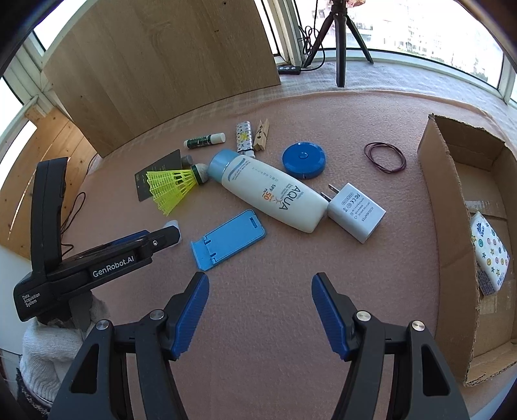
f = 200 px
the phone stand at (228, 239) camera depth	0.205 meters
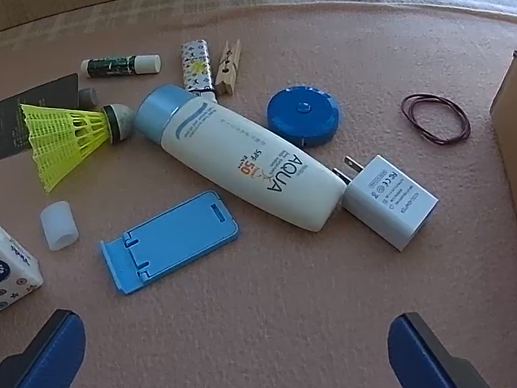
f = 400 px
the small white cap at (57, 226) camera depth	0.236 meters
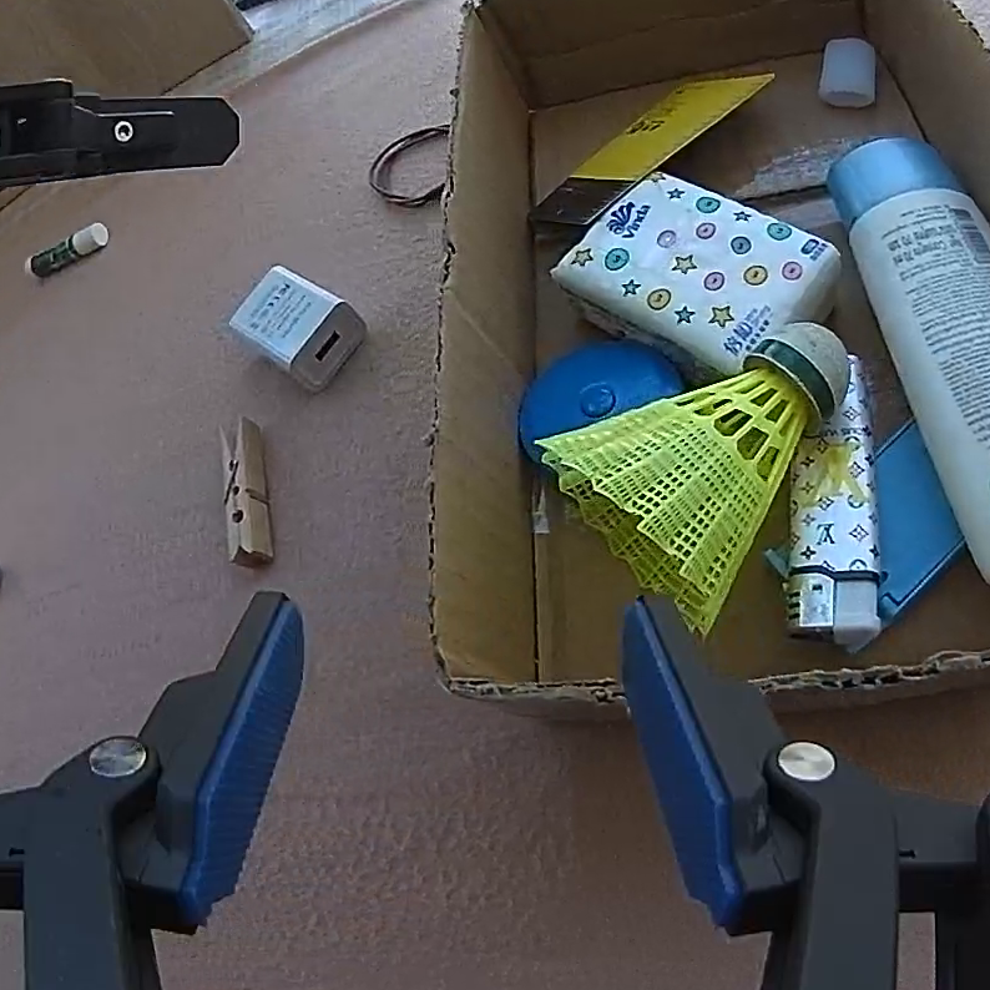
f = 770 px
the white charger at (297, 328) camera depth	0.289 meters
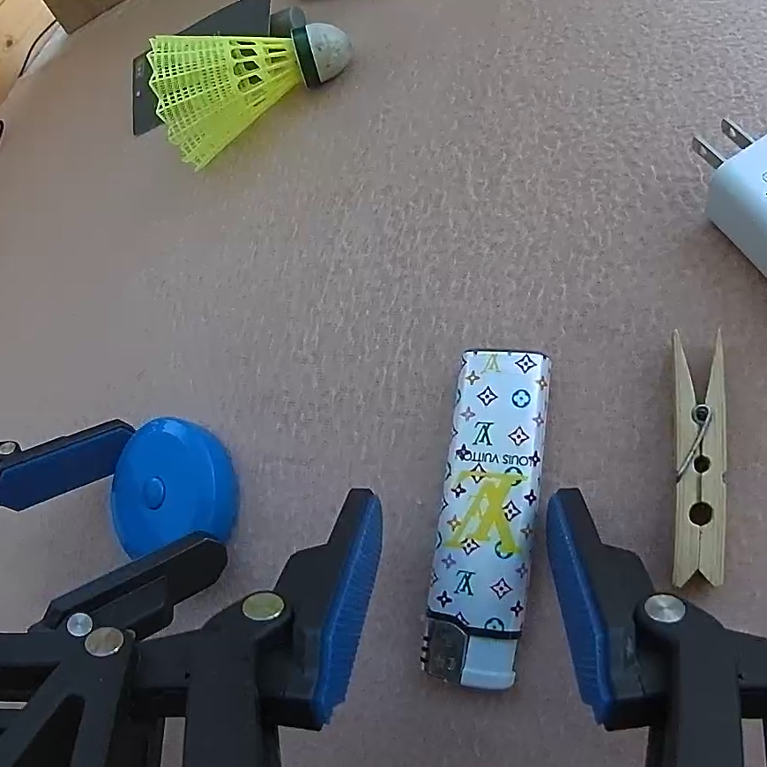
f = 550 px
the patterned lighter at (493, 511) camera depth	0.120 meters
